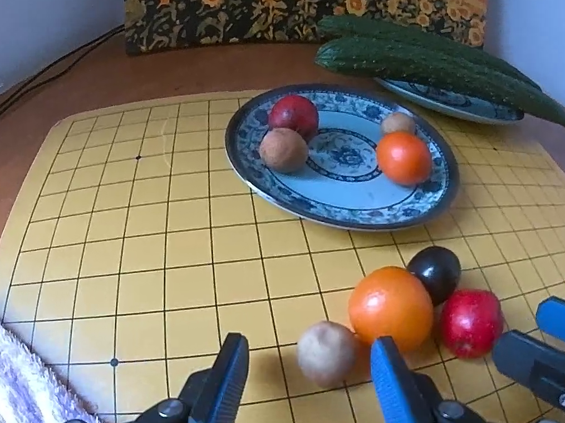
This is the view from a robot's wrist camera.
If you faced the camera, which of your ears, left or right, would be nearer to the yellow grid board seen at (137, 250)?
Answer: right
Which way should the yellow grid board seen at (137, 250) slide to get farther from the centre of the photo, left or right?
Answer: left
